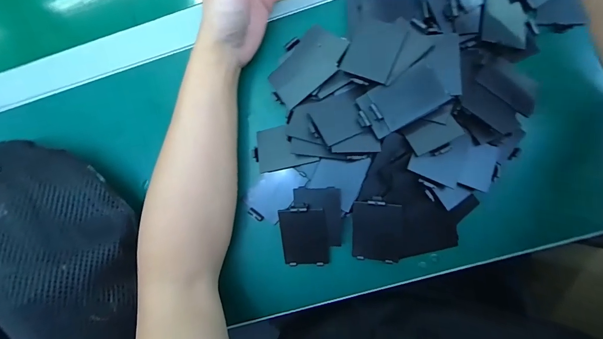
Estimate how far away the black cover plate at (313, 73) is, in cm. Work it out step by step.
Opposite edges: (347, 39), (287, 108)
Physical size: about 9.1 cm
Apparent size = sqrt((347 - 287)^2 + (108 - 39)^2) = 91 px
Focal length: about 330 px
Depth = focal length * physical size / apparent size = 330 * 9.1 / 91 = 33.0 cm
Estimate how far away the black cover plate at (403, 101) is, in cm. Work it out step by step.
Opposite edges: (361, 117), (436, 75)
Physical size: about 7.8 cm
Apparent size = sqrt((436 - 361)^2 + (117 - 75)^2) = 86 px
Depth = focal length * physical size / apparent size = 330 * 7.8 / 86 = 29.9 cm
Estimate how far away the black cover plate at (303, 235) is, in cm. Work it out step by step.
Opposite edges: (303, 204), (303, 264)
Physical size: about 5.9 cm
Apparent size = 264 - 204 = 60 px
Depth = focal length * physical size / apparent size = 330 * 5.9 / 60 = 32.5 cm
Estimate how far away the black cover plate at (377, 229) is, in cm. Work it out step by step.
Opposite edges: (376, 197), (376, 260)
Physical size: about 6.1 cm
Apparent size = 260 - 197 = 63 px
Depth = focal length * physical size / apparent size = 330 * 6.1 / 63 = 32.0 cm
